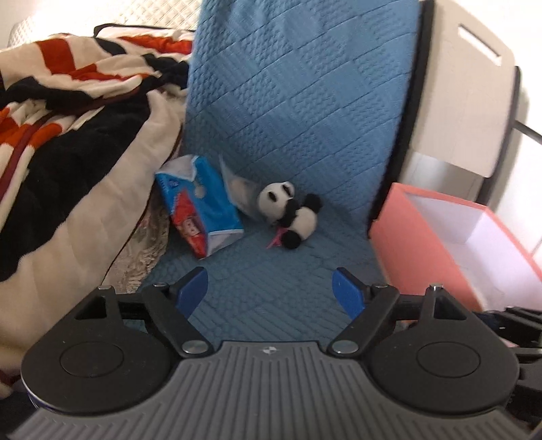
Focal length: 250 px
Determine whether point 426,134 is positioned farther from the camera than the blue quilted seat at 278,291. Yep.
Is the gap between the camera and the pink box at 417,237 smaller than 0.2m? Nope.
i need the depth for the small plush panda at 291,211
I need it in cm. 39.2
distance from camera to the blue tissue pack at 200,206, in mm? 364
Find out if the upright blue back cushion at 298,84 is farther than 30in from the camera Nope.
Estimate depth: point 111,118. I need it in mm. 273
